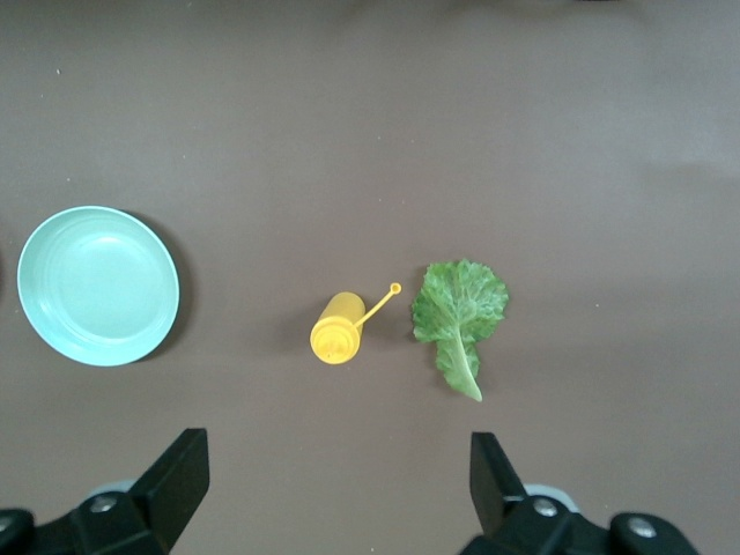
After trading the spots of the green lettuce leaf and the yellow squeeze bottle at x=338, y=330, which way would the green lettuce leaf have moved in the picture, left or right?
[A] left
[B] right
Answer:
[A] left
So that the arms' paths don't cross, which object should the right-hand arm in the image handle, the yellow squeeze bottle at x=338, y=330 or the green lettuce leaf?
[A] the green lettuce leaf
[B] the yellow squeeze bottle
Answer:
[A] the green lettuce leaf
